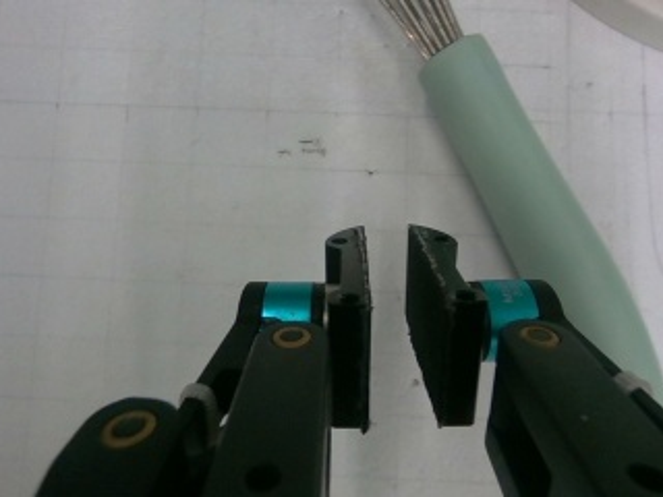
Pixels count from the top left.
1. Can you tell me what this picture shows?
A black two-fingered gripper with shiny blue parts is held above a white surface with faint grid lines, near a utensil with a pale green handle and metal wires.
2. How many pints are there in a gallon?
There are eight pints in a gallon.
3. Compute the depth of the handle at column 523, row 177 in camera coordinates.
5.4 inches
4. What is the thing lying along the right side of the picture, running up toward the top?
A pale green handle with metal wires
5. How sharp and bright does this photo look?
Slightly soft, with dull, greyish lighting
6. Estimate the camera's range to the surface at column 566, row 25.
5.9 inches
